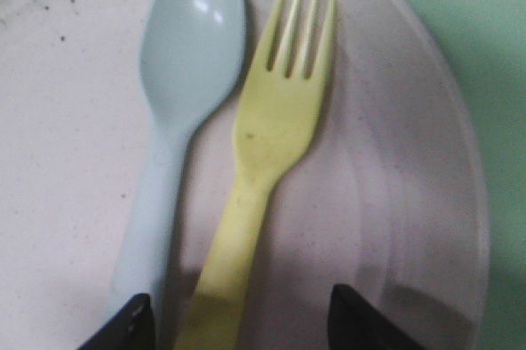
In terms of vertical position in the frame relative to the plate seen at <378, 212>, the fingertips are further down.
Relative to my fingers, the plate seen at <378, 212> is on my right.
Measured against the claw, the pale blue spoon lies left.
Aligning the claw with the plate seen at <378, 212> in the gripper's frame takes 0.04m to the right and 0.02m up.
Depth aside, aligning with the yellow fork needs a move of 0.01m to the right and 0.05m up.
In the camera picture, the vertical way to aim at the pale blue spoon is up.
